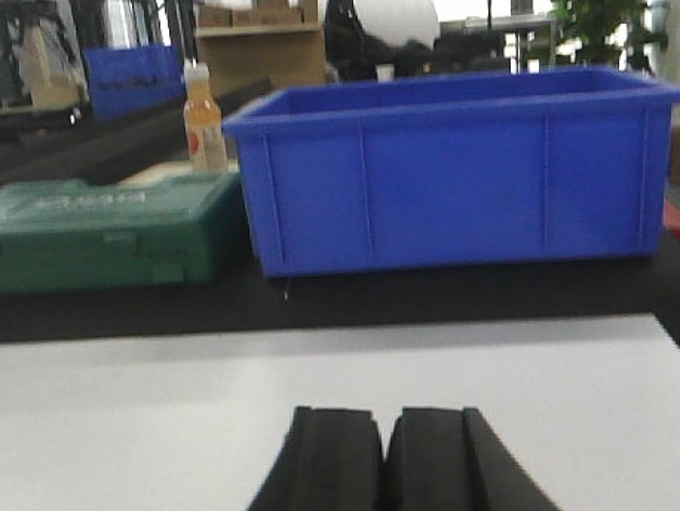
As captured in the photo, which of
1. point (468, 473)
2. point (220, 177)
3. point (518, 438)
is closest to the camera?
point (468, 473)

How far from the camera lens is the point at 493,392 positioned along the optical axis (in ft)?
2.031

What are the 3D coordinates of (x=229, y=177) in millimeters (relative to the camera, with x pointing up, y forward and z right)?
(104, 1000, -147)

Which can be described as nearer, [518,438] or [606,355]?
[518,438]

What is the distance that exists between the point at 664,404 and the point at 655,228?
256mm

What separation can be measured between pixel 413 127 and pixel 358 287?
185 millimetres

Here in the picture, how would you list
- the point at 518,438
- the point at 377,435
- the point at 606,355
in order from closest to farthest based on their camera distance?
the point at 377,435 < the point at 518,438 < the point at 606,355

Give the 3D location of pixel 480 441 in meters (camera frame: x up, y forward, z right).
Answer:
(-0.027, 0.106, 0.020)

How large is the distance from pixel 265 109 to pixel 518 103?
33.1 cm

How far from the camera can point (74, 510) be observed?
1.728 ft

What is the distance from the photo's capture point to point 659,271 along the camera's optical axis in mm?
761

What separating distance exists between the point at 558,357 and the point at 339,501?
0.614 meters

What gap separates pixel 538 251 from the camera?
787 mm

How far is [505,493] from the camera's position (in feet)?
0.302

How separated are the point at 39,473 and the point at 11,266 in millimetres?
338

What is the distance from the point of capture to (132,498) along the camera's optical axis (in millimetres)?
533

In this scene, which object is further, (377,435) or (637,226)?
(637,226)

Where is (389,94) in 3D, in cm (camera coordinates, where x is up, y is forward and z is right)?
(23.2, 106.3, 7.2)

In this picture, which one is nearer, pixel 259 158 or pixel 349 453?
pixel 349 453

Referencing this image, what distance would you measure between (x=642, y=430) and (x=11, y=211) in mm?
755

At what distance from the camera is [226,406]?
0.648m

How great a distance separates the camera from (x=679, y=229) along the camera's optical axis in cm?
86.6

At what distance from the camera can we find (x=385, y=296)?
79.4 centimetres
